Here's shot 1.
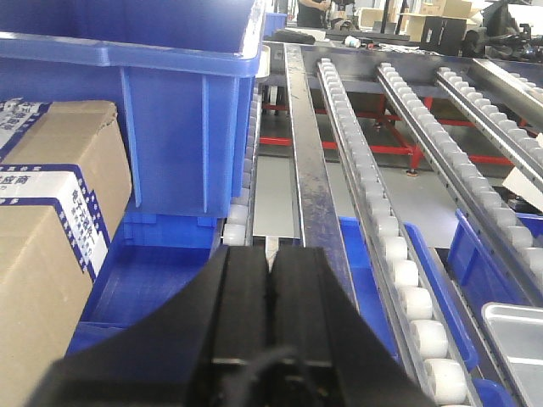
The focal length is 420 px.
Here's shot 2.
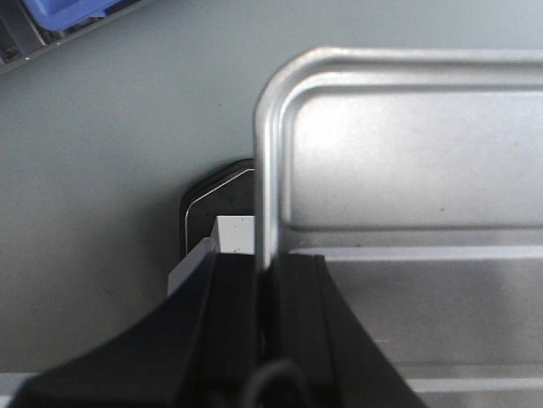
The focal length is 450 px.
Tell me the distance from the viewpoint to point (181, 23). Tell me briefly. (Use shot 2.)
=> Close to 87.6 cm.
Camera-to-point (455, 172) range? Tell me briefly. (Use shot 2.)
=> About 12.5 cm.
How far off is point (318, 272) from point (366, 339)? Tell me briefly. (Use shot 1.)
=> Around 2.4 cm, point to point.
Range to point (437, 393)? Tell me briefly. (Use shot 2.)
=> About 16.4 cm from the camera.
